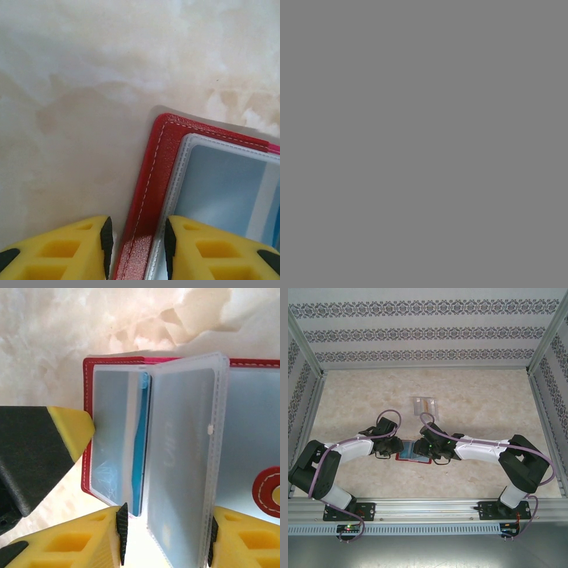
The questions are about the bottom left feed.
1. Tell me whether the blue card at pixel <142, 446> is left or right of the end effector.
Left, judging by the image.
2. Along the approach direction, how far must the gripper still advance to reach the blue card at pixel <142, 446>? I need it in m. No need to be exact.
Approx. 0.05 m.
